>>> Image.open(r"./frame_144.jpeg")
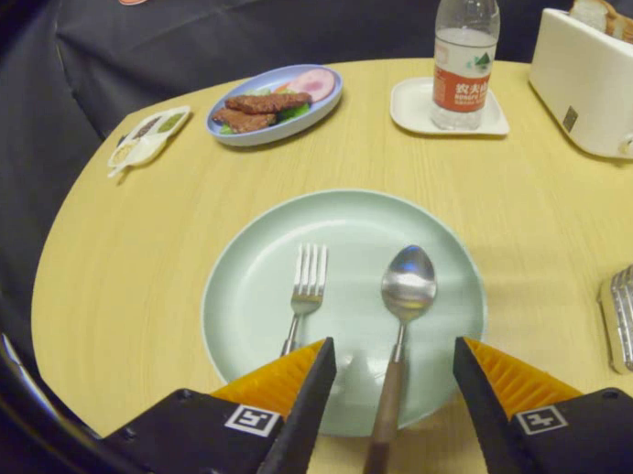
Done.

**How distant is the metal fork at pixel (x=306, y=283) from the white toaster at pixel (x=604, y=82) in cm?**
Approx. 35.8 centimetres

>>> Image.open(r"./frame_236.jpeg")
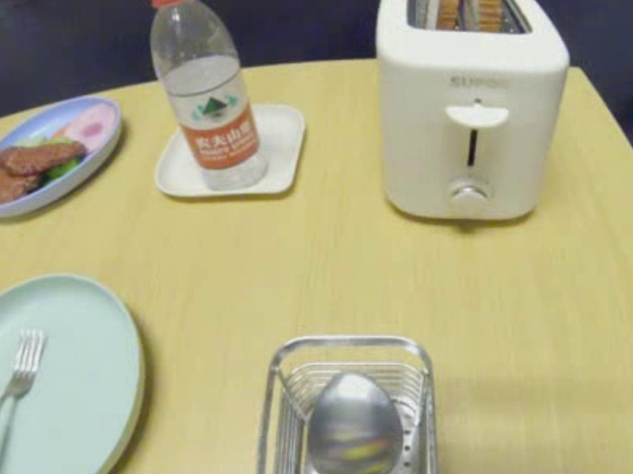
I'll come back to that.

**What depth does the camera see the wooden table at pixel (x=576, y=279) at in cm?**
Approx. 35.2 centimetres

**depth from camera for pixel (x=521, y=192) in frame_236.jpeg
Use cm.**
Approx. 36.0 centimetres

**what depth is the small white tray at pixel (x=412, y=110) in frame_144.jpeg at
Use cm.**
Approx. 33.3 centimetres

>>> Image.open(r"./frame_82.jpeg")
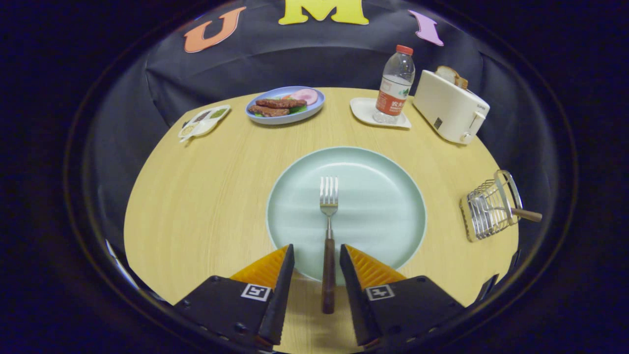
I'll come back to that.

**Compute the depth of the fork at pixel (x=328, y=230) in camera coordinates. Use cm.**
Approx. 17.5 centimetres

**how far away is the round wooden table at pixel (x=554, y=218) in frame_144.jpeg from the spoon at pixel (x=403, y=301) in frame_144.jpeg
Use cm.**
Approx. 17.1 centimetres

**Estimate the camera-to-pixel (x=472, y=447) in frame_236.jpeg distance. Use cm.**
Approx. 27.4 centimetres

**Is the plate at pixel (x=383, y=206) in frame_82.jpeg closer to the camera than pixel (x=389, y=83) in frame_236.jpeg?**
Yes

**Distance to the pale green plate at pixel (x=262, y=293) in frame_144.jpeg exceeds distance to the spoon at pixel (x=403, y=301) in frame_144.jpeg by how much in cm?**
Approx. 4.0 centimetres

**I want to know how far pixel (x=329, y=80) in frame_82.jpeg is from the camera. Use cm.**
Approx. 52.3 centimetres

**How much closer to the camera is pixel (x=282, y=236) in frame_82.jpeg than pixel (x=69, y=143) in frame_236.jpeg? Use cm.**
36.4 centimetres

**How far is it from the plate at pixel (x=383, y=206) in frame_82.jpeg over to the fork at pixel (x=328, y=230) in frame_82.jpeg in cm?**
Approx. 9.0 centimetres

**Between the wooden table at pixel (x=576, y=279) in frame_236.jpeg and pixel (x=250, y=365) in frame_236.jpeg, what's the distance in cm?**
Approx. 25.3 centimetres

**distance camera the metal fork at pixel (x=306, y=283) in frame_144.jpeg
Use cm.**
Approx. 23.2 centimetres

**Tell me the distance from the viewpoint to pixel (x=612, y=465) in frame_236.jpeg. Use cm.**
Approx. 24.6 centimetres

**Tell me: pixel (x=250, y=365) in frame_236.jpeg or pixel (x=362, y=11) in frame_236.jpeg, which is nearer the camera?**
Pixel (x=250, y=365) in frame_236.jpeg

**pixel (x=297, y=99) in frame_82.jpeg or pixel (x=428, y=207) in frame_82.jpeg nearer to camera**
Pixel (x=428, y=207) in frame_82.jpeg

